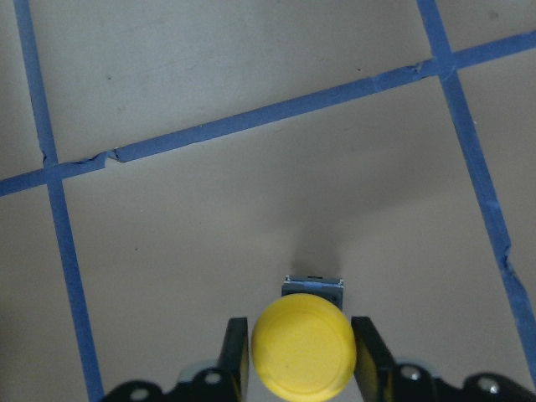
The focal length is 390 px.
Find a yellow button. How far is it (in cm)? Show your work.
Position in the image: (302, 341)
Edge pixels: (251, 347), (355, 347)
Size in the image = 355 − 251 = 104 px
True size ≈ 3.9 cm
Distance from the camera = focal length × true size / size in the image = 390 × 3.9 / 104 = 14.6 cm
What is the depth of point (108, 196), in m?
0.239
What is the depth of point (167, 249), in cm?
23.1
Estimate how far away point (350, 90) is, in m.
0.224
